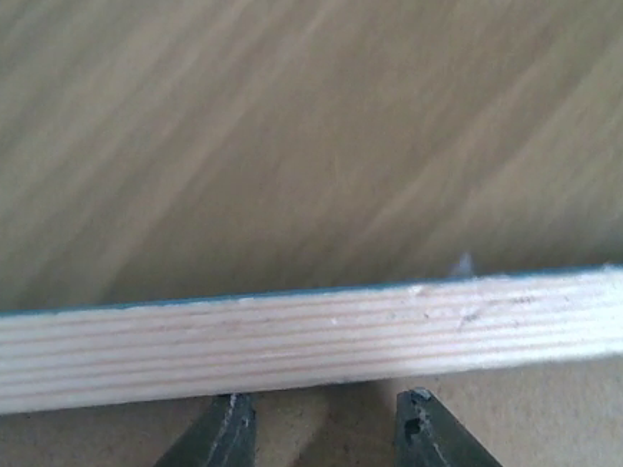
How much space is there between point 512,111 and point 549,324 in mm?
45

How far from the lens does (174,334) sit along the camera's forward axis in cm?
10.1

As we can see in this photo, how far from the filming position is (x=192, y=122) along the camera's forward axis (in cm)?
11.4

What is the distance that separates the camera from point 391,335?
10.3 centimetres

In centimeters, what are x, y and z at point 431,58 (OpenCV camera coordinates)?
(2.5, -3.7, 11.8)

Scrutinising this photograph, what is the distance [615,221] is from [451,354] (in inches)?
1.87

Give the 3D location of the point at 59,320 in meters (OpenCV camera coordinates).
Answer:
(-0.045, 0.015, 0.100)

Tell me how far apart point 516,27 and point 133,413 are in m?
0.112

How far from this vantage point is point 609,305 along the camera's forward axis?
0.346 ft

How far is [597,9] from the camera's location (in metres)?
0.120

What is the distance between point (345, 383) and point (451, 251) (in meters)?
0.034

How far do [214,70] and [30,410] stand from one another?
0.073 m

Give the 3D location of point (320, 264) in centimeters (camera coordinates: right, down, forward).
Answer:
(0.2, 0.6, 11.3)

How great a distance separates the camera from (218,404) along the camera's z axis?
8.6 cm

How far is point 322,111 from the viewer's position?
0.380 ft

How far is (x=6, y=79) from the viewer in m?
0.113

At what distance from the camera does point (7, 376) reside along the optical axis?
10.0 centimetres

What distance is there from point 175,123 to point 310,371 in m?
0.056
